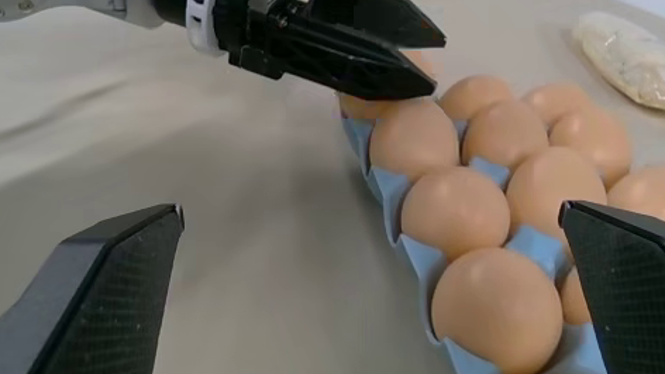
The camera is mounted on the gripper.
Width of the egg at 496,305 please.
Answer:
4.1 cm.
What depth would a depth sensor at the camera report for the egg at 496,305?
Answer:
17.1 cm.
